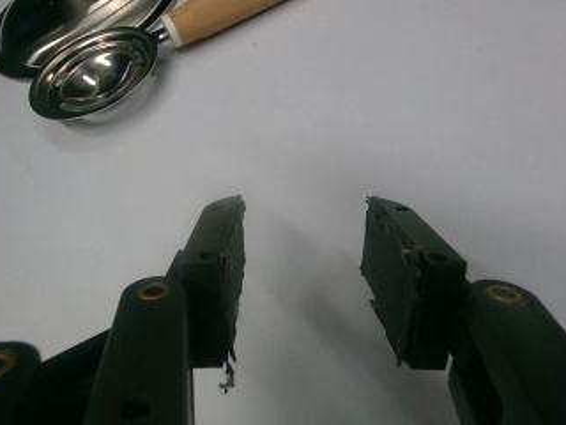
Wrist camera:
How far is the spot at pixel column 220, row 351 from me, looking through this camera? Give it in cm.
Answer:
About 7.6 centimetres
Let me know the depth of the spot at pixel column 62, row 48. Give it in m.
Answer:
About 0.215 metres
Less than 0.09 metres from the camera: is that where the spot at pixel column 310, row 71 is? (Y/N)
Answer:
N
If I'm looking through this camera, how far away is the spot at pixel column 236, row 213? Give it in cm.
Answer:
About 9.5 centimetres
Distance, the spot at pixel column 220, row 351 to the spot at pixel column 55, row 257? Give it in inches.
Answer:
About 4.9 inches
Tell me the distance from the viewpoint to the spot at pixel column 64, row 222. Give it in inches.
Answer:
About 6.8 inches
